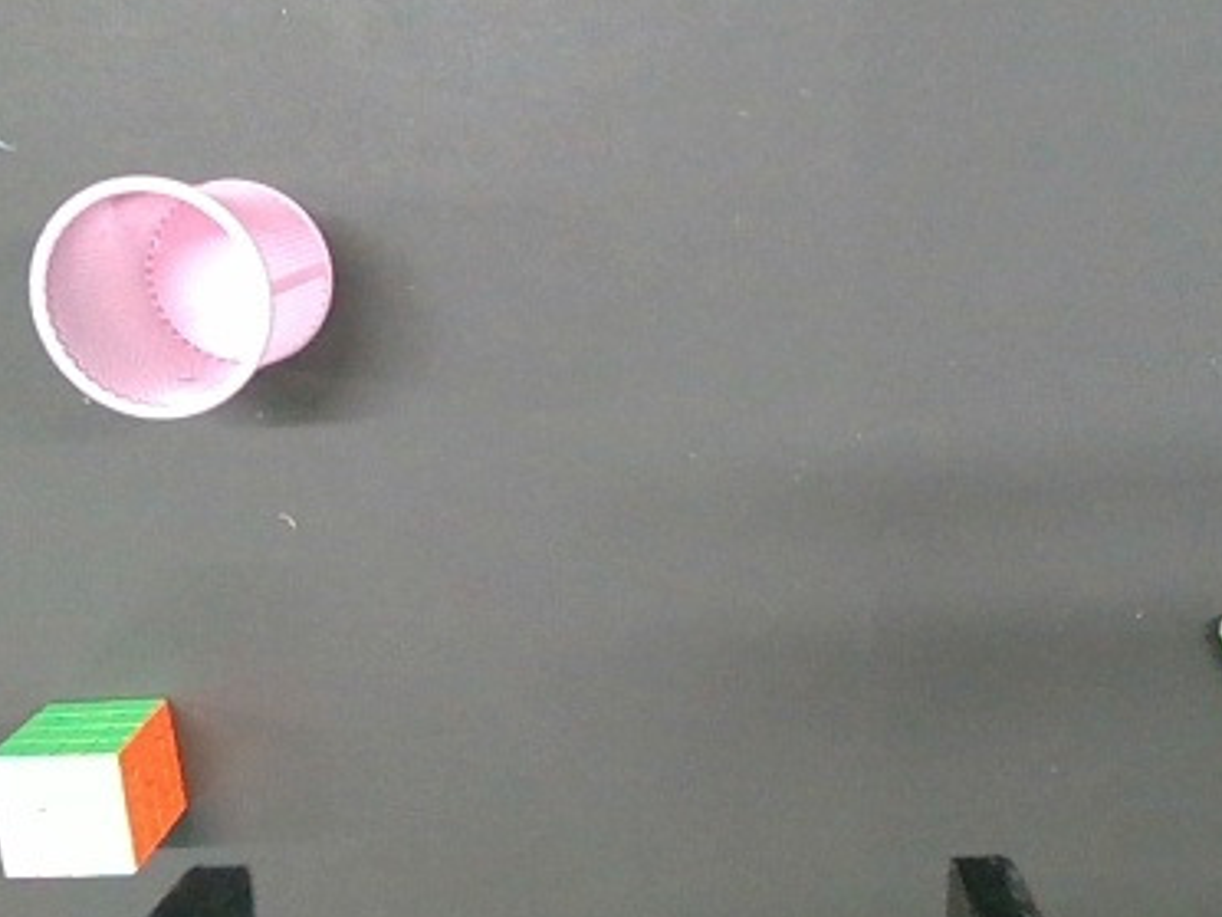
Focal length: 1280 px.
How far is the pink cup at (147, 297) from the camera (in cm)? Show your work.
Actual size ~ 11.9 cm
Endpoints: (31, 297), (330, 297)
Size in pixels = 330 - 31 = 299 px
Depth = focal length * actual size / size in pixels = 1280 * 11.9 / 299 = 50.9 cm
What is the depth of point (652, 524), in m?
0.592
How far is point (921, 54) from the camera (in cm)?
53.9
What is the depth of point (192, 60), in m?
0.543
